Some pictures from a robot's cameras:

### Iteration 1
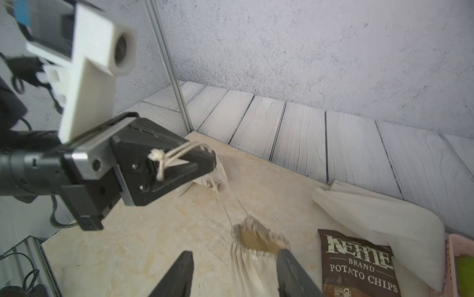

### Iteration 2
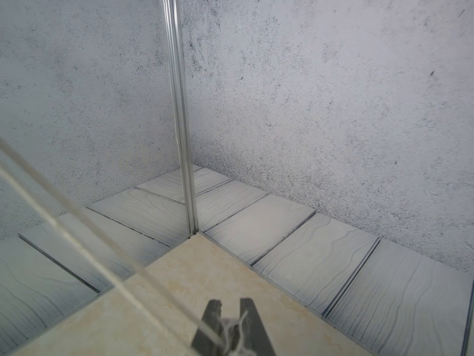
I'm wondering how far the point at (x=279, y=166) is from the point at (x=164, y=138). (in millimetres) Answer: 521
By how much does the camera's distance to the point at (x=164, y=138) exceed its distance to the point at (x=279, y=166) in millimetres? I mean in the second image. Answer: 154
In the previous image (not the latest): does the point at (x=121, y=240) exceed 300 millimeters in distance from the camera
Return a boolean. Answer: True
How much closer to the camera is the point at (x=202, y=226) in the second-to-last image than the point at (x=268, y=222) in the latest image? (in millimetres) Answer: 114
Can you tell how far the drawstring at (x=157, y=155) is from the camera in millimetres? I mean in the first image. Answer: 130
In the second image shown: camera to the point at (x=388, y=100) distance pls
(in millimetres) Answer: 500
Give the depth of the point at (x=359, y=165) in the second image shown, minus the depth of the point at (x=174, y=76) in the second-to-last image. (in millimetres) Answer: -177
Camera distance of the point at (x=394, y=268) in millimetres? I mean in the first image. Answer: 389
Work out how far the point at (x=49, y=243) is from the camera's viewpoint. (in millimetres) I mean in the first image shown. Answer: 537
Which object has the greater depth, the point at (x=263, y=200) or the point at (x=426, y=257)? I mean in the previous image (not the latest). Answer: point at (x=263, y=200)
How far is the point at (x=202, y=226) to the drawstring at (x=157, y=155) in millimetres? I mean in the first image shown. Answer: 444
